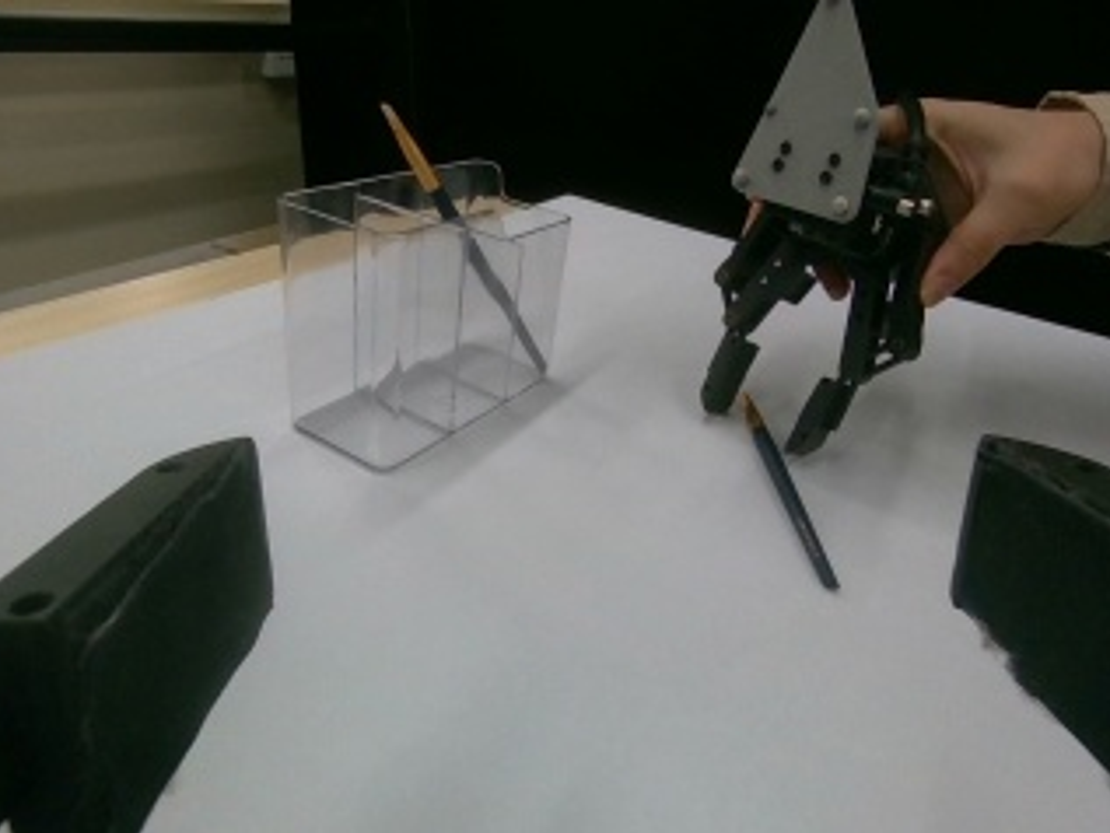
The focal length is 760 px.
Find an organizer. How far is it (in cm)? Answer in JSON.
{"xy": [421, 288], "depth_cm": 28.4}
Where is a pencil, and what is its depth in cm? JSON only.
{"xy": [772, 456], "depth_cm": 34.5}
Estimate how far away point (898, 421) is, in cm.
40.1
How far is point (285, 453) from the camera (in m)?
0.316
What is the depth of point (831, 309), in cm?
53.6
